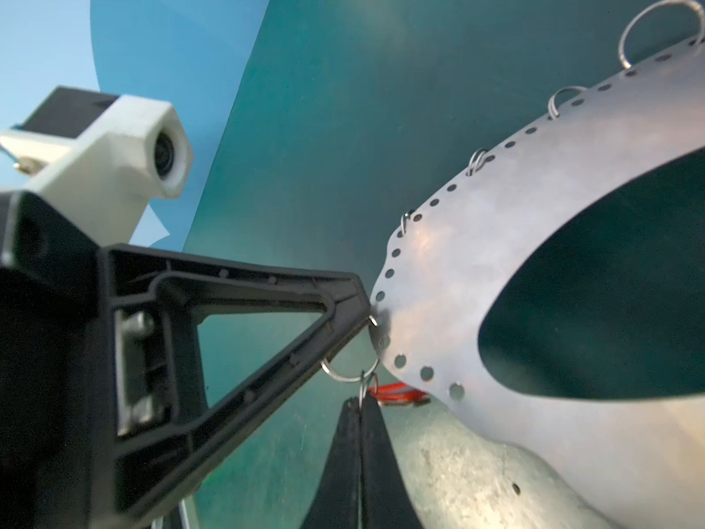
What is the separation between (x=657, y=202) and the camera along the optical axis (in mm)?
103

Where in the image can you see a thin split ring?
(362, 384)

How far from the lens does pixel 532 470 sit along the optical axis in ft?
0.389

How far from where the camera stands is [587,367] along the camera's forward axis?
0.111 meters

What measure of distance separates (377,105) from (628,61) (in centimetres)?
14.7

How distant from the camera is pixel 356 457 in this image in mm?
73

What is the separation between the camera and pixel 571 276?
0.387 feet

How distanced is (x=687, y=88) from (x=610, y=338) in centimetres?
8.3

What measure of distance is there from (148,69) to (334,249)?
43.8 cm

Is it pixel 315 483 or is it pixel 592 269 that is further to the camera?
pixel 315 483

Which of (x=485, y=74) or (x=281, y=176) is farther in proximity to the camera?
(x=281, y=176)

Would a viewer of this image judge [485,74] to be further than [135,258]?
Yes

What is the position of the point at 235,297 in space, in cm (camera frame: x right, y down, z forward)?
(-3.8, 1.0, 9.7)

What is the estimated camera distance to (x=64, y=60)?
382 mm

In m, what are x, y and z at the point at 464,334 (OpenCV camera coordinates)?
(0.039, 0.022, 0.105)

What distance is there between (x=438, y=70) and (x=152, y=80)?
458 mm

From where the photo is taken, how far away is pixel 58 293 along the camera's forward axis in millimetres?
65

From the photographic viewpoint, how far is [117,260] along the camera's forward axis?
0.271 ft
